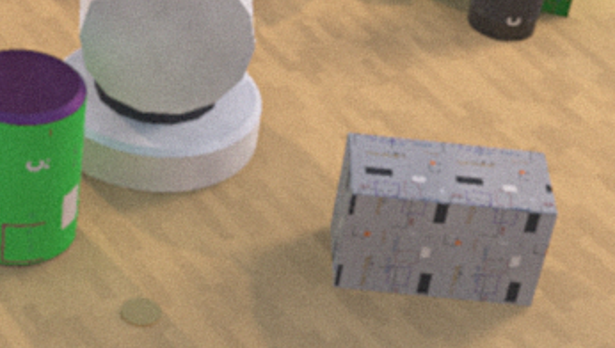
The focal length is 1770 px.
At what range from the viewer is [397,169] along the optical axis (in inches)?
41.27

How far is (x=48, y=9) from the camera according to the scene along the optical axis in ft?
4.173

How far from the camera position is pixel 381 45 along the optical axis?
129.6cm

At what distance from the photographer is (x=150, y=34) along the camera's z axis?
105.6cm
